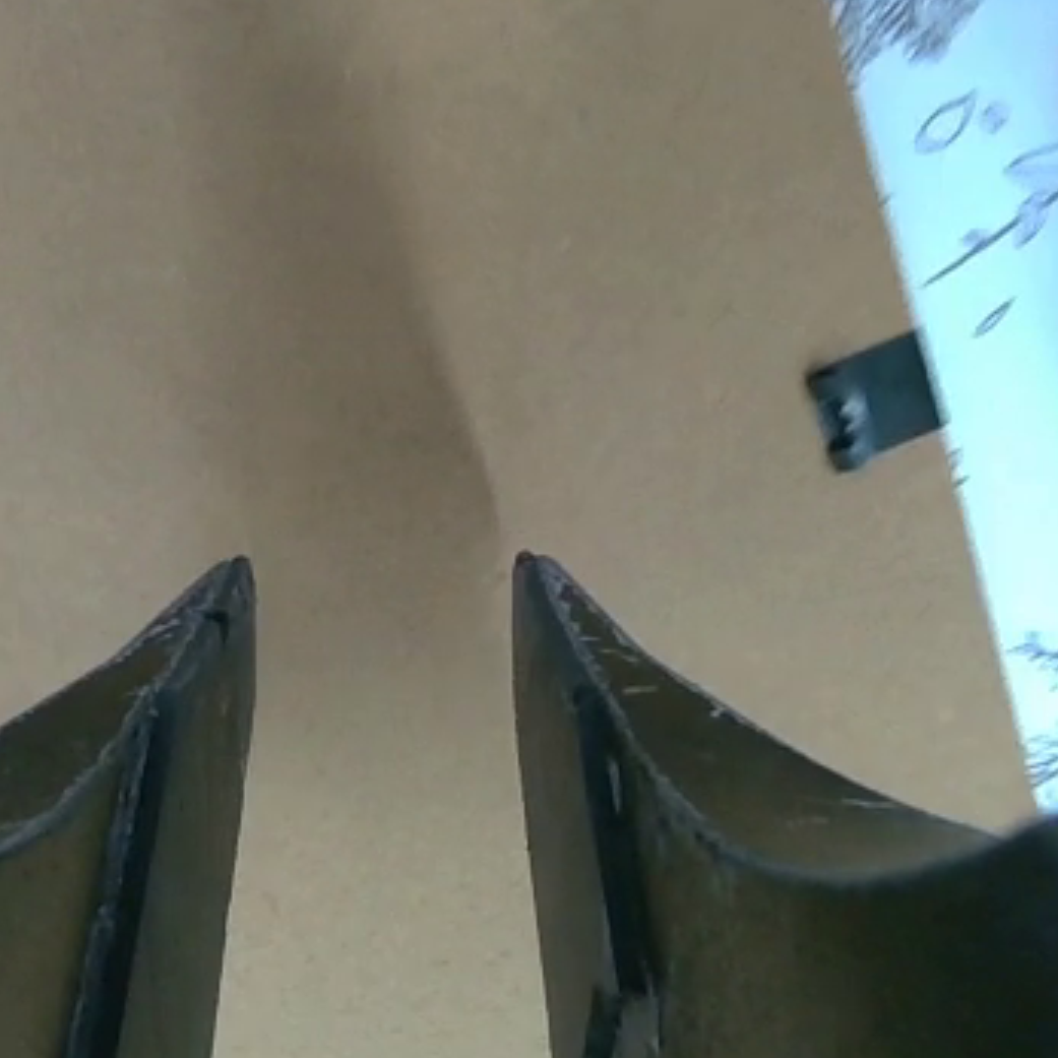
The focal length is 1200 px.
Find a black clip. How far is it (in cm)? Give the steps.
Pixel: (876, 403)
Endpoints: (822, 425), (929, 380)
Span in the image = √((929 - 822)² + (425 - 380)²) = 116 px
Real span ≈ 1.6 cm
Depth = focal length × real span / span in the image = 1200 × 1.6 / 116 = 16.6 cm
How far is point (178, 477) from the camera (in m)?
0.165
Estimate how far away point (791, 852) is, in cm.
6.4
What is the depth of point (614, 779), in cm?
8.6
